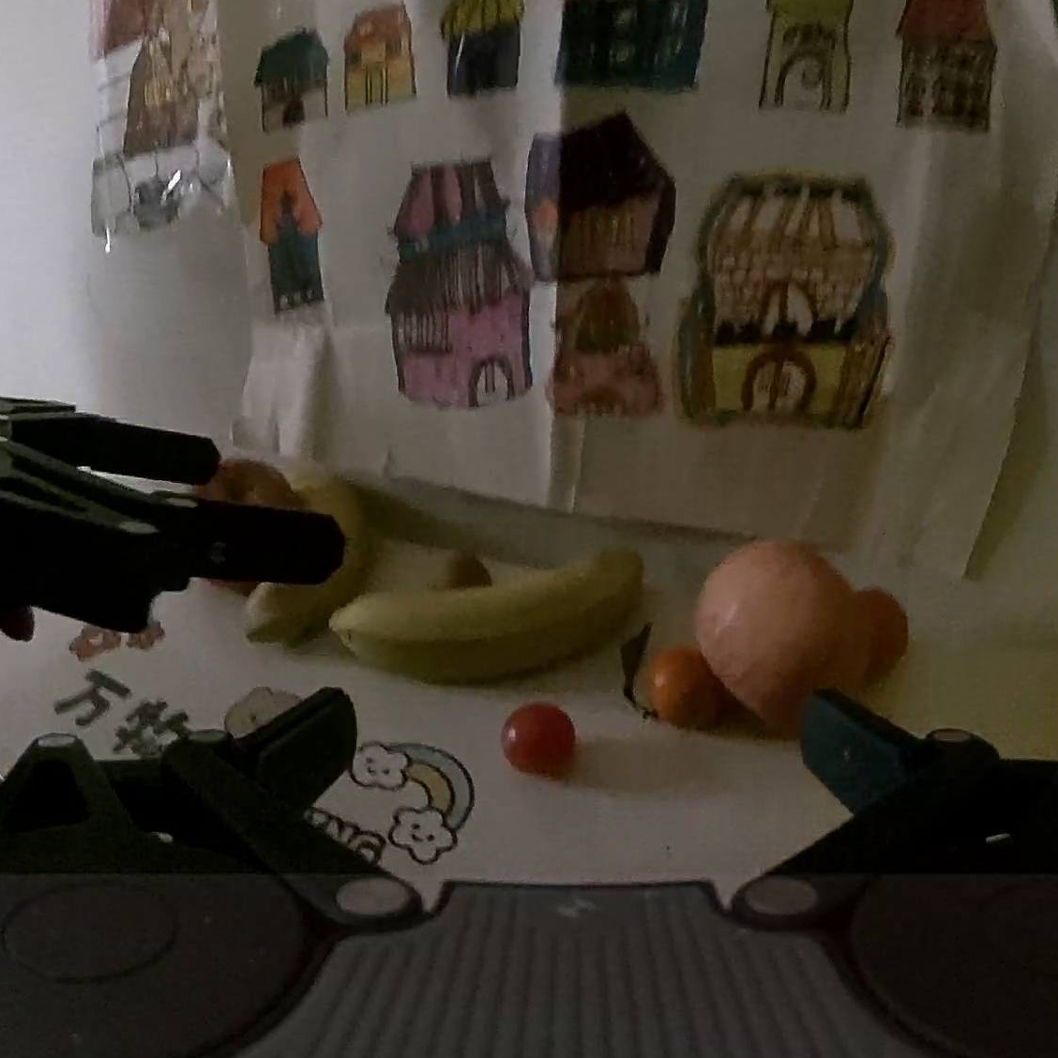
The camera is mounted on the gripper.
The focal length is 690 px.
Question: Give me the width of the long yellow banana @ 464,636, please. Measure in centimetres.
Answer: ~3.6 cm

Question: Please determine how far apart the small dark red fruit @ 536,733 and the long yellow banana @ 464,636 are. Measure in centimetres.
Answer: ~5.4 cm

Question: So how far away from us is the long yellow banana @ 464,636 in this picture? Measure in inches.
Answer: ~10.2 in

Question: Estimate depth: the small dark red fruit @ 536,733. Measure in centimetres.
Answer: ~22.1 cm

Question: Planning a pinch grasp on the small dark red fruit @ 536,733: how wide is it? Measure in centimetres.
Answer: ~2.5 cm

